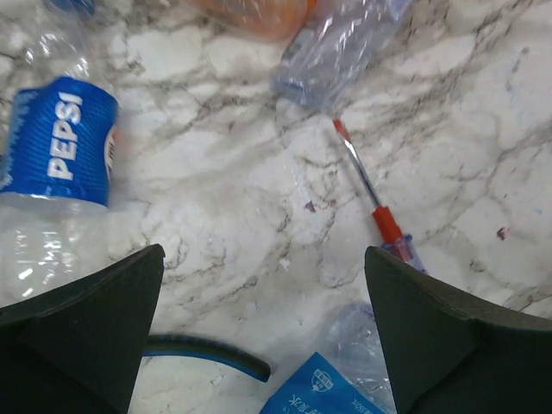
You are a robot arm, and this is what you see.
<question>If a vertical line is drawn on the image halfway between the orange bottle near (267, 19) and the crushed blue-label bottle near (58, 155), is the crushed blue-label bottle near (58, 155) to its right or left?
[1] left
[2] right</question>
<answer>1</answer>
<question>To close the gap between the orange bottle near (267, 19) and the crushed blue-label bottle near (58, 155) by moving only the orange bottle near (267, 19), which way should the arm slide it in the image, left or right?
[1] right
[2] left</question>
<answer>2</answer>
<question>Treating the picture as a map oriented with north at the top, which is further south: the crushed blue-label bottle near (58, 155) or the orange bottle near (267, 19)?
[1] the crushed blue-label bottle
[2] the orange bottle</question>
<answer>1</answer>
